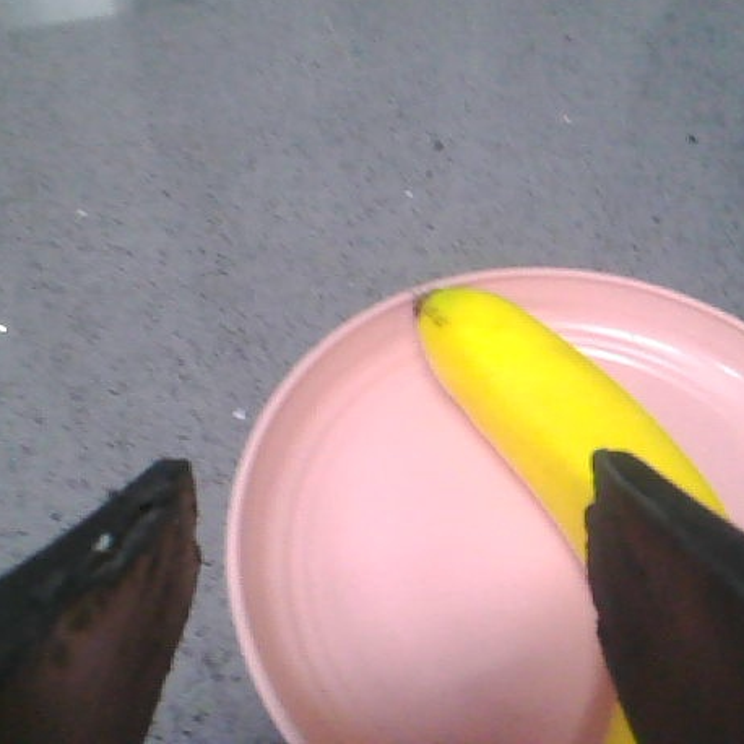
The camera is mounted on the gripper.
Query: To line up the gripper with the banana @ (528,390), which way, right or left, should the banana be moved in the camera's view?
Result: left
Query: Suppose the image is mirrored so that its top and bottom trade places. Is the banana then on the left or right side?
Result: right
